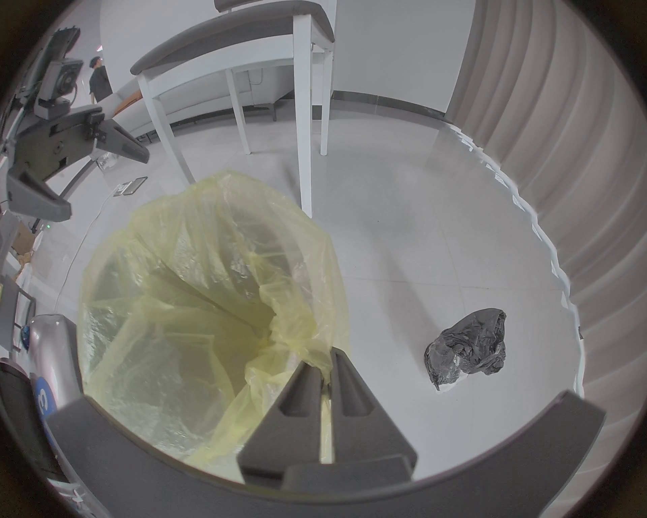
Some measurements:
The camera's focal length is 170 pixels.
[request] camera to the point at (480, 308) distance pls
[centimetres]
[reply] Approximately 33.3 cm
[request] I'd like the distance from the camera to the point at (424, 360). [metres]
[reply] Approximately 0.278 m
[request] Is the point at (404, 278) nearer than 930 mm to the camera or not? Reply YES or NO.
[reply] YES
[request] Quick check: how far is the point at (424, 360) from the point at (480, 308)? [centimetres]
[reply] Approximately 21.5 cm
